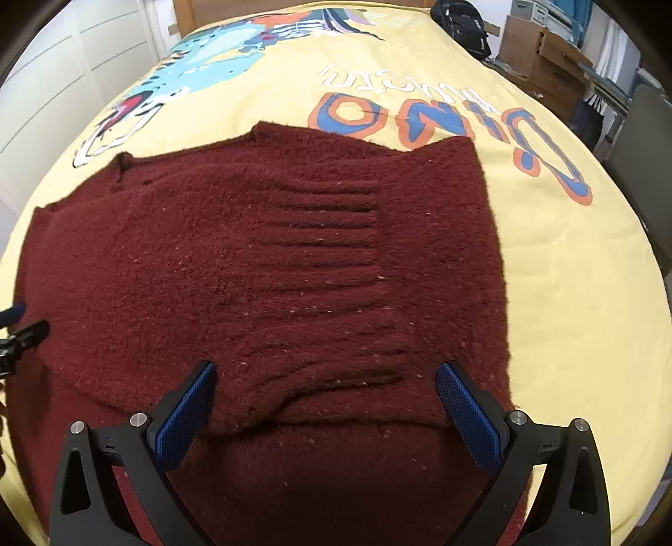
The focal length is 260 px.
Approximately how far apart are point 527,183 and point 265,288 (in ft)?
0.75

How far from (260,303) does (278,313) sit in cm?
1.0

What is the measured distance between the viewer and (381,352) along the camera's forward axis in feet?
0.35

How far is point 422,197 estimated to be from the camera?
5.50 inches

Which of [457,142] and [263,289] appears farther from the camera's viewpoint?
[457,142]

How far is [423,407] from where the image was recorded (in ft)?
0.32

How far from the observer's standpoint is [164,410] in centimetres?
6.6

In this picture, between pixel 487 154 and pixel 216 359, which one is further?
pixel 487 154

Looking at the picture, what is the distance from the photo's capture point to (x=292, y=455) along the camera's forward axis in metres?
0.09

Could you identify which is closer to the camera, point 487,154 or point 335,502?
point 335,502

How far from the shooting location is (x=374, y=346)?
10.9cm

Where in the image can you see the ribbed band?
[328,234]

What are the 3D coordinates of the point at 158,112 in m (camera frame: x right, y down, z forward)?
(-0.295, -0.296, 0.288)

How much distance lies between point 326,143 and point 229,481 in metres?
0.21

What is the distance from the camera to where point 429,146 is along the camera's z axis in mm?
148

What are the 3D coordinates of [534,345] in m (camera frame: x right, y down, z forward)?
(0.119, 0.034, 0.117)

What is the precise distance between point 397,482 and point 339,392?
0.165 feet

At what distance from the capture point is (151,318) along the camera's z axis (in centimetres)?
11.7
